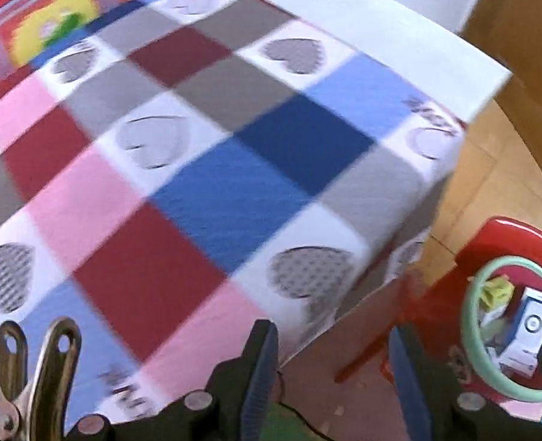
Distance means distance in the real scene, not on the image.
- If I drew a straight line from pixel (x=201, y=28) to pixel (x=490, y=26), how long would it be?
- 154.8 cm.
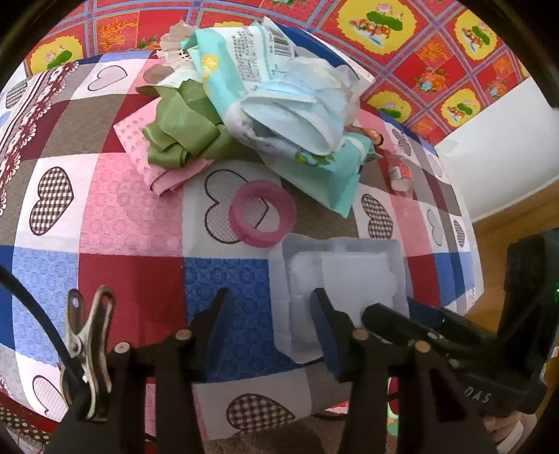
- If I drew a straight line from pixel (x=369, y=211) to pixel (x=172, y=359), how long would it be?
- 20.7 cm.
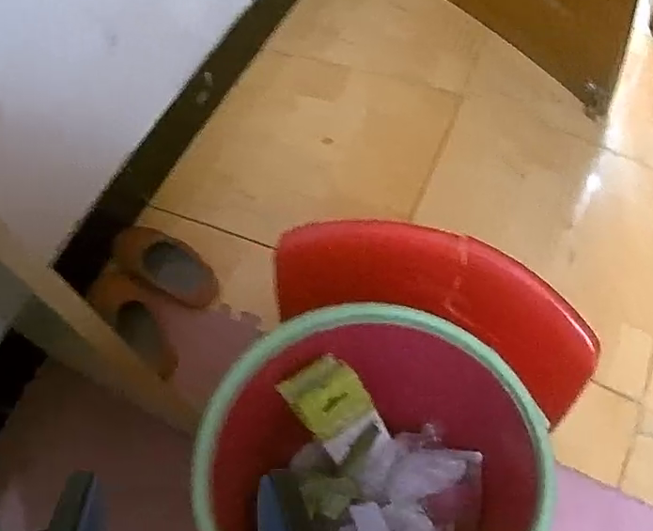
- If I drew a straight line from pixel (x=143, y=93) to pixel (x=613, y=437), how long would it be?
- 101.4 cm.
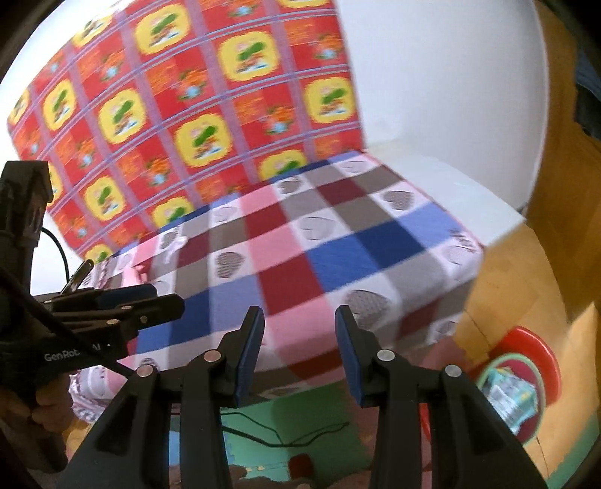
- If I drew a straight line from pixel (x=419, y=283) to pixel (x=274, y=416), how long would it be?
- 88.5 cm.
